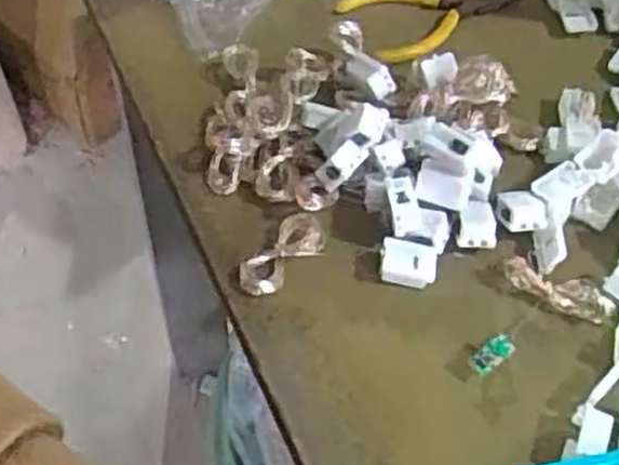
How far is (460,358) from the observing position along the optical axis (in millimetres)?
382

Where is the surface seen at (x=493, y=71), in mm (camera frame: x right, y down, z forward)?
(96, -84, 431)

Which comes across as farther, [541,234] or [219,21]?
[219,21]

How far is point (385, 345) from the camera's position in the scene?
386 mm

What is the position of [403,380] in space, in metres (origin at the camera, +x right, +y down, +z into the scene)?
(0.043, 0.068, 0.378)

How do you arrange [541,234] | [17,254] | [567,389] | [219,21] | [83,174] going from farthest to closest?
[83,174] → [17,254] → [219,21] → [541,234] → [567,389]

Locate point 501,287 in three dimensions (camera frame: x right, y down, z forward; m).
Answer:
(0.094, 0.027, 0.405)

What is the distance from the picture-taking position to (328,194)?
1.371 ft

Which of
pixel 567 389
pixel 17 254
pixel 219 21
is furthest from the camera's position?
pixel 17 254

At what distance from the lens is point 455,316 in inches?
15.51

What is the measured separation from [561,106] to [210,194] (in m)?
0.209

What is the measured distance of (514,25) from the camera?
1.731 ft

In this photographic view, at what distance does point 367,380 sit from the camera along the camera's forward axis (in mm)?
376

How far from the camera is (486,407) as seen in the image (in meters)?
0.370

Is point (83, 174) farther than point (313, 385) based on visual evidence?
Yes

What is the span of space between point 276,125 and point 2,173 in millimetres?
1034

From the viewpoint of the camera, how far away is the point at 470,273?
410 mm

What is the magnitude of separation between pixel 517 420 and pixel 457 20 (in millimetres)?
261

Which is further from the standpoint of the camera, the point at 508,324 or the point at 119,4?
the point at 119,4

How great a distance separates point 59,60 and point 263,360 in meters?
0.975

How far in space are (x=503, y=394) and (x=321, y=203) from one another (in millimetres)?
127

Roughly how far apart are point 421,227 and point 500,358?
7.4cm

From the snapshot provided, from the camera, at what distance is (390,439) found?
361 millimetres
